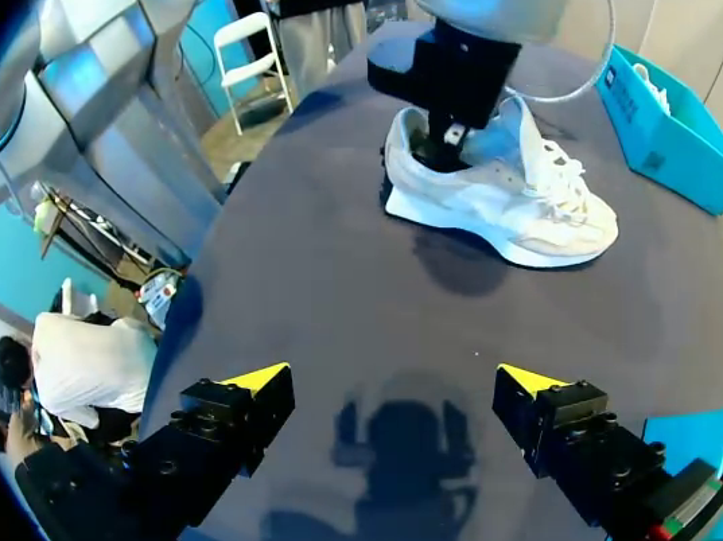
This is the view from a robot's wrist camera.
Query: What's the range from the camera to the point at column 232, row 179?
Result: 105.9 cm.
Query: Estimate the true distance between the point at column 232, row 179 and the point at column 273, row 176.
Result: 80.0 cm.
Query: Camera-wise, the point at column 273, row 176 or the point at column 374, row 429, which is closer?
Result: The point at column 374, row 429.
Query: the depth at the point at column 346, row 279?
Result: 31.7 cm.
Query: Estimate the distance from the camera to the point at column 267, row 172.
Result: 42.0 cm.
Query: What's the range from the camera to the point at column 187, row 175?
Result: 57.6 cm.
Query: how about the point at column 199, row 368, is it farther than 70 cm from the camera
Return a boolean.
Result: False
Query: How much is the distance from the point at column 374, row 429 to the point at column 346, row 279?
Result: 16.4 cm.
